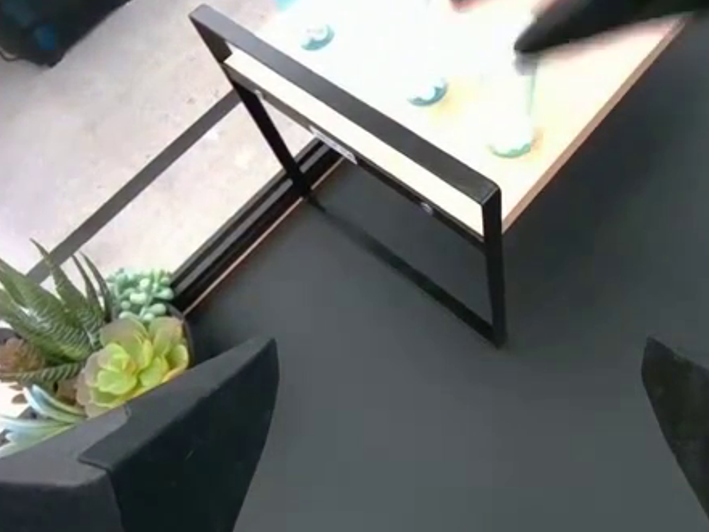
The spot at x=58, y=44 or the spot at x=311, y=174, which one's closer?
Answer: The spot at x=311, y=174.
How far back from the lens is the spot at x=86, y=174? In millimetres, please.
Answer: 1839mm.
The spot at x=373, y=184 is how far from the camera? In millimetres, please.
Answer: 431mm.
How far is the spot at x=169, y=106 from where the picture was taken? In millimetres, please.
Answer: 1875mm.
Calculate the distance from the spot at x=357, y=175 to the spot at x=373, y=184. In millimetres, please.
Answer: 17mm.
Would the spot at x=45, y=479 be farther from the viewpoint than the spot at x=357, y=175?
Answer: No.
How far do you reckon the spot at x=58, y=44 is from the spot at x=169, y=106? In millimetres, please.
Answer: 639mm.
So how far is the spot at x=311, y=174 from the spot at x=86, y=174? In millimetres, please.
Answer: 1651mm.
